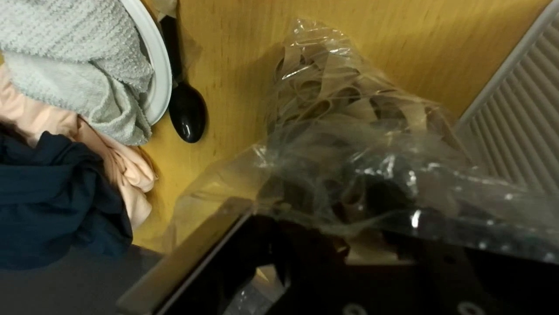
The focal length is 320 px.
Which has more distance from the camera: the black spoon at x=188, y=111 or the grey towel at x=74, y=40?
The black spoon.
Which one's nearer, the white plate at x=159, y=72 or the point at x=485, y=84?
The point at x=485, y=84.
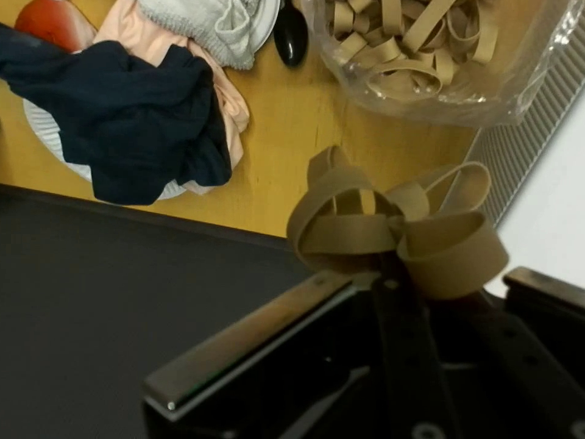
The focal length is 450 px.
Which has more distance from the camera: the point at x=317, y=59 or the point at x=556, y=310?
The point at x=317, y=59.
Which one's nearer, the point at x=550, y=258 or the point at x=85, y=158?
The point at x=550, y=258.
